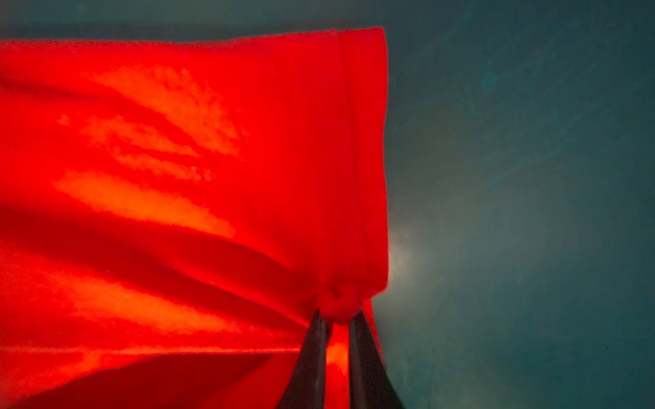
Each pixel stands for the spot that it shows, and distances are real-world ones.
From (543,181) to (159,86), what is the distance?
177 mm

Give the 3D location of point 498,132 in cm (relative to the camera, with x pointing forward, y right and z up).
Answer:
(10.9, 8.2, 2.9)

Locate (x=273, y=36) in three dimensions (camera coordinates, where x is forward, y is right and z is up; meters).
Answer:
(0.091, -0.021, 0.060)

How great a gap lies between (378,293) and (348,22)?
0.121 meters

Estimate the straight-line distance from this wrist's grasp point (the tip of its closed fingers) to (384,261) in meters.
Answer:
0.044

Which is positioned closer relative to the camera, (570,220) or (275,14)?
(275,14)

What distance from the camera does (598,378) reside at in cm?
14.8

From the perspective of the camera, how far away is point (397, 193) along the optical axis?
113 millimetres

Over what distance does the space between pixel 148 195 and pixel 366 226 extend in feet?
0.302

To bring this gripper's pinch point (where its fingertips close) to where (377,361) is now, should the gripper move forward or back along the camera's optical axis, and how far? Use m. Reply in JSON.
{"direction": "back", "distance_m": 0.028}

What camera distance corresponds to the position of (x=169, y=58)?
0.084m

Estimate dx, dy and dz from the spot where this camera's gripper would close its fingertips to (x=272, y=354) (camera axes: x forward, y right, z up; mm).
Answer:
(28, -28, -29)

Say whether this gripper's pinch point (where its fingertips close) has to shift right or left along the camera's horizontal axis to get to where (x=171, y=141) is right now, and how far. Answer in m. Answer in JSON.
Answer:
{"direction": "left", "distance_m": 0.057}

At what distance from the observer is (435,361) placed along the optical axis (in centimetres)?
13.6

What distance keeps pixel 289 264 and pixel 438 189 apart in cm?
8.2

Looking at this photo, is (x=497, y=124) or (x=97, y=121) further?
(x=497, y=124)

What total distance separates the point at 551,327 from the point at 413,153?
0.134 m

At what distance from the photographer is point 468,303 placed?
0.129 m

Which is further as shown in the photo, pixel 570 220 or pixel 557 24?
pixel 570 220

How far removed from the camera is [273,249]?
111mm

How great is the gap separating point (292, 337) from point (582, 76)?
0.598 ft

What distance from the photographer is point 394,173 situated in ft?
0.362

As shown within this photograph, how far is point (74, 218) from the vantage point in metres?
0.084

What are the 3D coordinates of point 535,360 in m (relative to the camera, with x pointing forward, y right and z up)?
(0.141, 0.128, -0.095)

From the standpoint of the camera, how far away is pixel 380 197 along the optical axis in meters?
0.112
